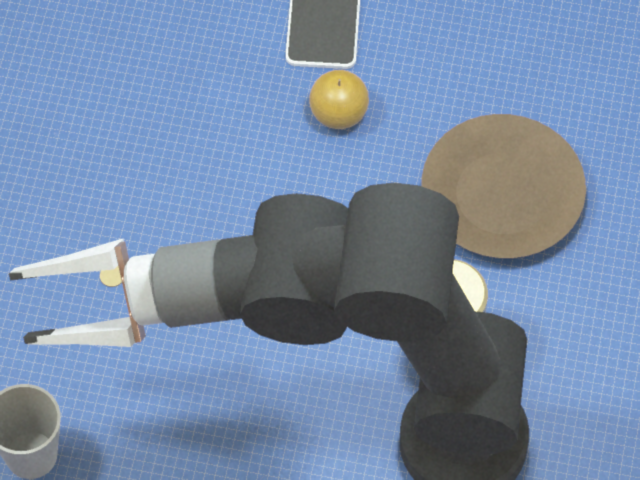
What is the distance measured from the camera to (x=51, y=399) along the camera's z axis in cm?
246.1

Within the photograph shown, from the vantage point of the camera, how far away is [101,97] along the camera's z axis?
8.915 ft

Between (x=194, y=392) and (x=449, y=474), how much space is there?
270 mm

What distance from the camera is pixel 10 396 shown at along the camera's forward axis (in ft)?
8.121

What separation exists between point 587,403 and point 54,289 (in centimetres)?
54.6

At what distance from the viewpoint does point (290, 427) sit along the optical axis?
2544mm

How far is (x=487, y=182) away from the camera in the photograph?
266.7 cm

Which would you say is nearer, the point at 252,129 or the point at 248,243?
the point at 248,243

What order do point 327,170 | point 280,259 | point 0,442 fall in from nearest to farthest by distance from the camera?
point 280,259, point 0,442, point 327,170

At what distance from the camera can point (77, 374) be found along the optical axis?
2.570 m

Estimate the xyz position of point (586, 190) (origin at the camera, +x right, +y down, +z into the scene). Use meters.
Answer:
(0.274, -0.051, 2.667)

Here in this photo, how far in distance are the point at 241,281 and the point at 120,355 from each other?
323 millimetres

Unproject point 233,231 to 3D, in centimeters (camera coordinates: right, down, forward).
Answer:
(-8.8, -0.9, 264.4)

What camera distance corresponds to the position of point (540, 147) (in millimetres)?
2676

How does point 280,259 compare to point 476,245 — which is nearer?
point 280,259

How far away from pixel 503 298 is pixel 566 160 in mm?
165

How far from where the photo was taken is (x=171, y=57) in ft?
8.990
